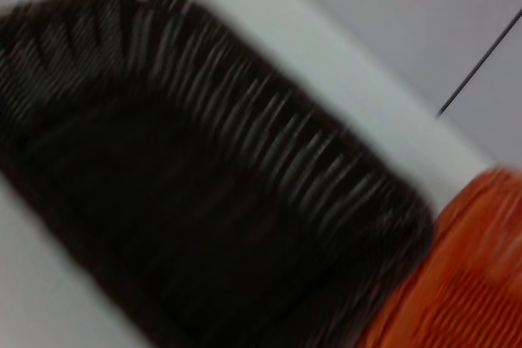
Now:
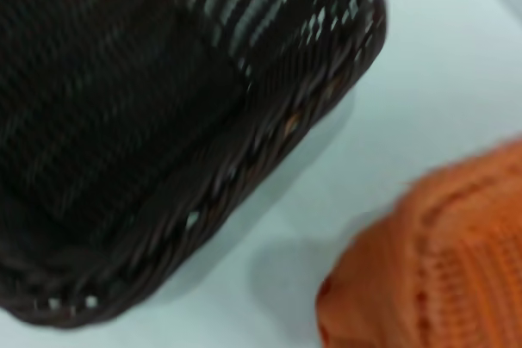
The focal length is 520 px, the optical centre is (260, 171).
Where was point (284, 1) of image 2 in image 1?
[360, 203]
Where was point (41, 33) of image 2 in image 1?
[194, 217]
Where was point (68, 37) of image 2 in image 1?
[211, 220]
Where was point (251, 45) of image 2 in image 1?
[337, 228]
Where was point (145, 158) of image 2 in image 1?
[260, 308]
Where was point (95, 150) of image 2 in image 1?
[226, 300]
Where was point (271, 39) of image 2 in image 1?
[352, 225]
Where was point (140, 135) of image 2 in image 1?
[257, 291]
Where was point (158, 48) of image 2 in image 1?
[269, 228]
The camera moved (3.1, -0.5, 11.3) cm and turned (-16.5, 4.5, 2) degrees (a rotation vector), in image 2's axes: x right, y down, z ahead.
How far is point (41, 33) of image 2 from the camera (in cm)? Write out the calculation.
Same point in image 1: (194, 217)
Lens distortion: small
Corrected for the turn = (194, 217) rotated by (16.5, -4.5, -2) degrees = (149, 68)
Shift in x = 149 - 41 = 108 px
Pixels from centre = 149 - 260 = -111 px
Depth = (focal length * move right - pixels from centre * move ahead) / shift = (520 * 3.1 - (-111) * 11.3) / 108 = (1612 - (-1254.3)) / 108 = 2866.3 / 108 = 26.5 cm
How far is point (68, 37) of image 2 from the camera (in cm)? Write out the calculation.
Same point in image 1: (211, 220)
Lens distortion: small
Corrected for the turn = (211, 220) rotated by (16.5, -4.5, -2) degrees = (167, 71)
Shift in x = 167 - 68 = 99 px
Pixels from centre = 167 - 260 = -93 px
Depth = (focal length * move right - pixels from centre * move ahead) / shift = (520 * 3.1 - (-93) * 11.3) / 99 = (1612 - (-1050.9)) / 99 = 2662.9 / 99 = 26.9 cm
